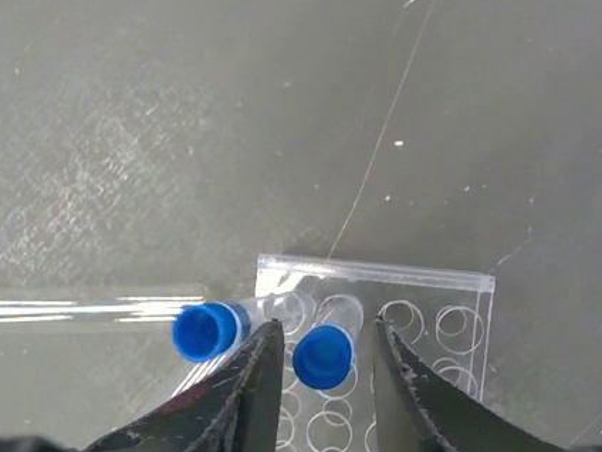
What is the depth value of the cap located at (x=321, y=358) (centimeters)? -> Around 14.6 centimeters.
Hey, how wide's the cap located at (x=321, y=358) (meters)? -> Roughly 0.015 meters.
